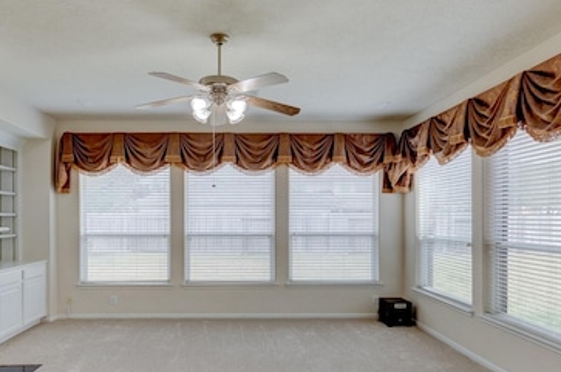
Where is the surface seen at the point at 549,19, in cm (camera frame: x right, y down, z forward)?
(168, -105, 325)

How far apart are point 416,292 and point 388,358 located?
162 centimetres

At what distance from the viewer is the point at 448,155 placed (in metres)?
4.77

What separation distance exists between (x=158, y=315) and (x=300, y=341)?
195 centimetres

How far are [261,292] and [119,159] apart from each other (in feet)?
8.31

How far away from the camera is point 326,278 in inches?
233

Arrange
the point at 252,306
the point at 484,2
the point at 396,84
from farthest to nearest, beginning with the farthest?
the point at 252,306, the point at 396,84, the point at 484,2

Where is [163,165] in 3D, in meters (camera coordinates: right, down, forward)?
(-1.53, -0.25, 5.48)

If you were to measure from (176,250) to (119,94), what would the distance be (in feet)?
7.10

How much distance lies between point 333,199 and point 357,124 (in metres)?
1.05

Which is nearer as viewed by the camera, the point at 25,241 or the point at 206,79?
the point at 206,79

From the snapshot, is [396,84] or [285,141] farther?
[285,141]

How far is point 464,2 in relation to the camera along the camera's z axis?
290 cm

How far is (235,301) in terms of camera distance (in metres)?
5.62

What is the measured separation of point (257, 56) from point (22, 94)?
2.62 m

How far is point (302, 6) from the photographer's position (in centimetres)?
280

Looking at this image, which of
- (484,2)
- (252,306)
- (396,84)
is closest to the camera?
(484,2)

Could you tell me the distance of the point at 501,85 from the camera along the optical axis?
3994mm

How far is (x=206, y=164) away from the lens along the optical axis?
5573 millimetres

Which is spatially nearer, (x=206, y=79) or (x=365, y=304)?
(x=206, y=79)

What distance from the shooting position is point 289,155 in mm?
5772

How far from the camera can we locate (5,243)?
489 centimetres

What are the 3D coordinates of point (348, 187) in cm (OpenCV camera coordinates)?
(86, 4, 609)
